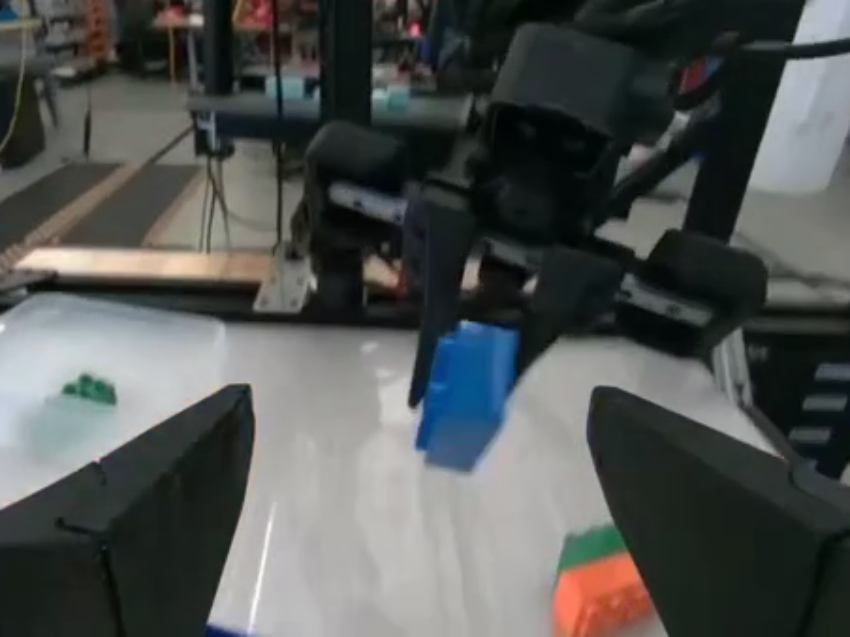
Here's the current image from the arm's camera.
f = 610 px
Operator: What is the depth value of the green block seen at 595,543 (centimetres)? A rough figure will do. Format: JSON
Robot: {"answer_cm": 35}
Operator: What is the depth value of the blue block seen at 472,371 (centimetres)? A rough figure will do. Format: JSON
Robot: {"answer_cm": 19}
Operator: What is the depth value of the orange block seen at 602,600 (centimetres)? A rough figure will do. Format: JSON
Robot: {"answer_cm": 33}
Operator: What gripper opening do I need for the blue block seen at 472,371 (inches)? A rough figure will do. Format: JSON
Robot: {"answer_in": 1}
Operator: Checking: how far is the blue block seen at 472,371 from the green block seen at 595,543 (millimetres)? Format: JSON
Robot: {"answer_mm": 226}
